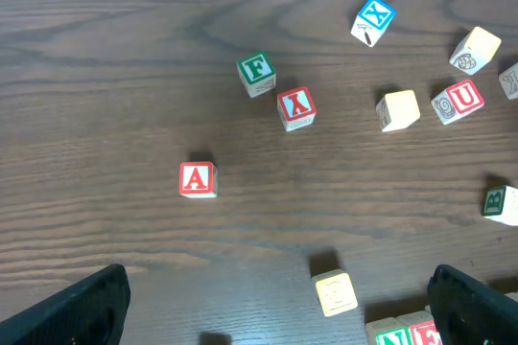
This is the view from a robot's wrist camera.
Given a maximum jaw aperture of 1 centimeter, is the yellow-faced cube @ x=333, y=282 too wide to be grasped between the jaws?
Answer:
Yes.
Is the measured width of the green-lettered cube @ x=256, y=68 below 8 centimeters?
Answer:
Yes.
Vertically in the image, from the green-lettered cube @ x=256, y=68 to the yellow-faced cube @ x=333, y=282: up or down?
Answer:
down
